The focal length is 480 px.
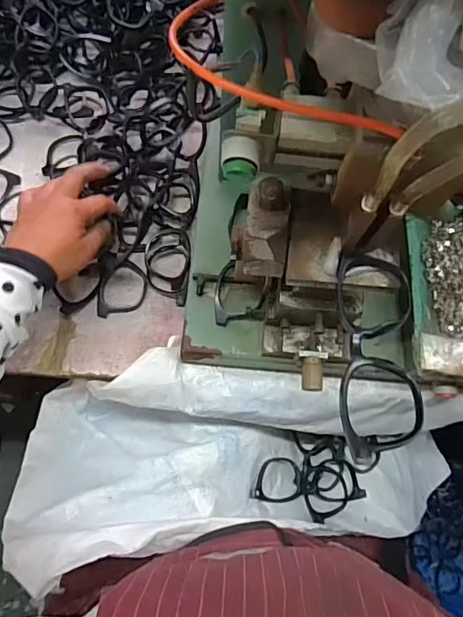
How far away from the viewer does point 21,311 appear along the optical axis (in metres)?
0.390

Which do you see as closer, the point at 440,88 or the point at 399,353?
the point at 440,88

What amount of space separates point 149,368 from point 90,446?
0.485 feet

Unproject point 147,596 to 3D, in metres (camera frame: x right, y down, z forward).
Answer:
(-0.049, 0.163, 0.289)

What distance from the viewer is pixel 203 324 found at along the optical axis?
1.524 ft

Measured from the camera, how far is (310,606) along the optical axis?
0.961ft

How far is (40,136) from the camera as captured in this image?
0.565 metres

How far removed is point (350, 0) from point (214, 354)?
13.20 inches

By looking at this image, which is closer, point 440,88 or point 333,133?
point 440,88

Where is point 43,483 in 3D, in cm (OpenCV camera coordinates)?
(-20.1, 18.4, 52.6)

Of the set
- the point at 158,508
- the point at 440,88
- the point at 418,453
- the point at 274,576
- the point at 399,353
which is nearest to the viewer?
the point at 440,88

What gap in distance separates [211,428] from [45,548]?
0.196 metres

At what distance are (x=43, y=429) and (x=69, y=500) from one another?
0.296 ft

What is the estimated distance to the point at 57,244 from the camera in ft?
1.362

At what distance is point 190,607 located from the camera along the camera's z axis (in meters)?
0.275

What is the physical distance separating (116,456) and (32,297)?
0.748 ft

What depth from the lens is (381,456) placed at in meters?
0.636

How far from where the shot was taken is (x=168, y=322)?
0.505m

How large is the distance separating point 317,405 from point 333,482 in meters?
0.144

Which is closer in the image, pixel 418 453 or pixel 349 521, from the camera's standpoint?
pixel 349 521

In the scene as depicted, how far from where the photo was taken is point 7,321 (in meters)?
0.379

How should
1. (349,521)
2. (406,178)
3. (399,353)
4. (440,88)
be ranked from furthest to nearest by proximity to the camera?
(349,521) → (399,353) → (406,178) → (440,88)

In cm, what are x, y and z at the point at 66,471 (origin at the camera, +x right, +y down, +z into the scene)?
(-18.1, 17.5, 53.6)
